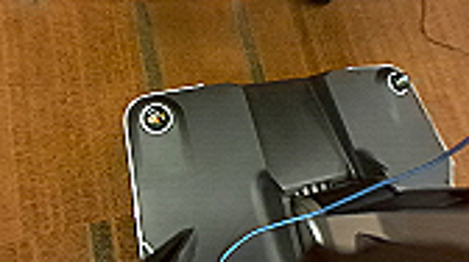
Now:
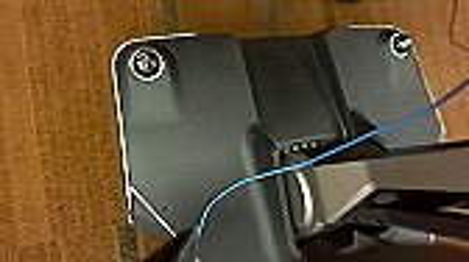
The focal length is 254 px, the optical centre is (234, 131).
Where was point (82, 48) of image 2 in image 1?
[61, 54]
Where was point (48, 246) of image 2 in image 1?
[19, 246]
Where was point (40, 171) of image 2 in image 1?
[15, 169]
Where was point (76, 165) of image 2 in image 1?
[51, 163]
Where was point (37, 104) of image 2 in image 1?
[15, 105]
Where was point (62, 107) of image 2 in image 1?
[40, 107]
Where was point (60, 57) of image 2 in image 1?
[39, 62]
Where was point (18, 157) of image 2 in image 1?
out of view
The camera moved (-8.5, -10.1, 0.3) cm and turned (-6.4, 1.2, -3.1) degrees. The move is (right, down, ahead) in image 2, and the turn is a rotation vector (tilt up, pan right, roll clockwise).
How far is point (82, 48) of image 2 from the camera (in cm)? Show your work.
Same point in image 1: (61, 54)
Lens distortion: small
Corrected for the turn = (61, 54) rotated by (6.4, -1.2, 3.1) degrees = (51, 10)
Shift in y = 10 - 48 = -38 px
Pixels from centre = 10 - 131 = -121 px
Depth = (focal length · move down - pixels from centre · move ahead) / shift = (254 · (-10.1) - (-121) · 0.3) / (-38) = (-2565.4 - (-36.3)) / (-38) = -2529.1 / (-38) = 66.6 cm
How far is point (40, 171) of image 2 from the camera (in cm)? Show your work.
Same point in image 1: (15, 169)
Lens distortion: small
Corrected for the turn = (15, 169) rotated by (6.4, -1.2, 3.1) degrees = (6, 129)
Shift in y = 129 - 171 = -42 px
Pixels from centre = 129 - 131 = -2 px
Depth = (focal length · move down - pixels from centre · move ahead) / shift = (254 · (-10.1) - (-2) · 0.3) / (-42) = (-2565.4 - (-0.6)) / (-42) = -2564.8 / (-42) = 61.1 cm
